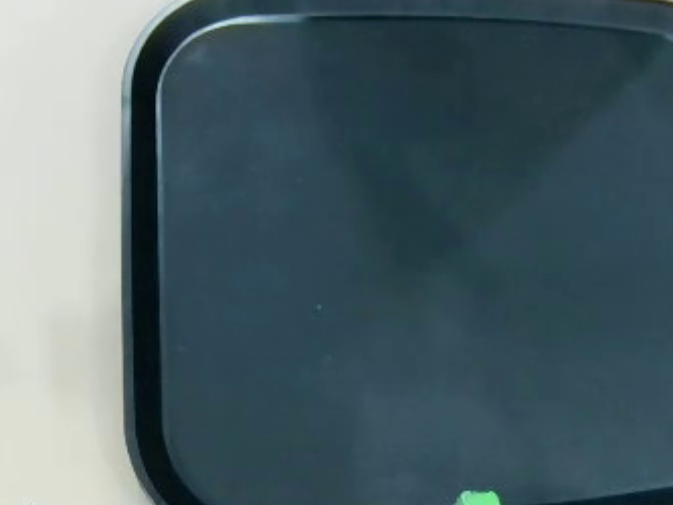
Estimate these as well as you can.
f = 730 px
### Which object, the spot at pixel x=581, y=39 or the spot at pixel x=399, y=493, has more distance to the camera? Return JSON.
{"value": "spot at pixel x=581, y=39"}

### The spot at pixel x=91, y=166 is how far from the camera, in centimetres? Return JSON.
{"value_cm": 32.4}

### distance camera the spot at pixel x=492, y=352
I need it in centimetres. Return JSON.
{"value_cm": 31.7}

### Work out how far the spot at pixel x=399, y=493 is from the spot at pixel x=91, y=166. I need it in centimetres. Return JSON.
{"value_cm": 20.1}

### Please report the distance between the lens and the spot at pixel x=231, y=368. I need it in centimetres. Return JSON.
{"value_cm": 30.2}

